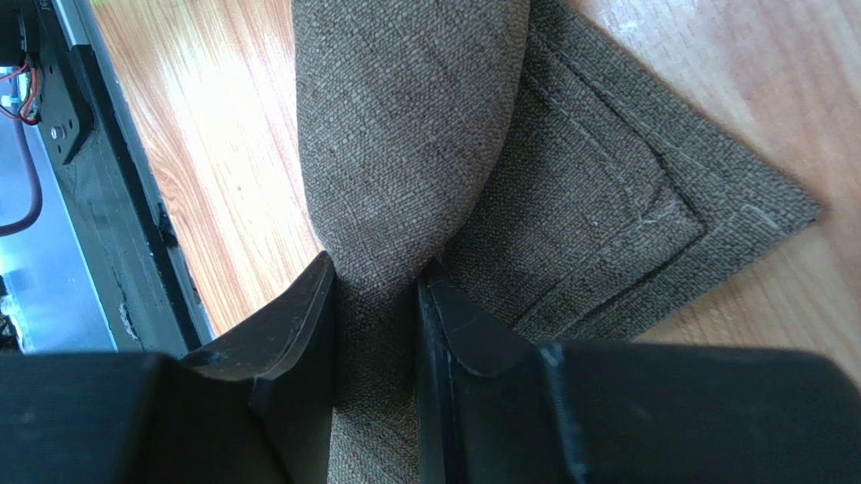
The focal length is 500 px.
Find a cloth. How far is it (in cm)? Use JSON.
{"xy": [431, 132], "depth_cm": 10.5}
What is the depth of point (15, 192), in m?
0.518
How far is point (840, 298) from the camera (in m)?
0.090
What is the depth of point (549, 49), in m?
0.114
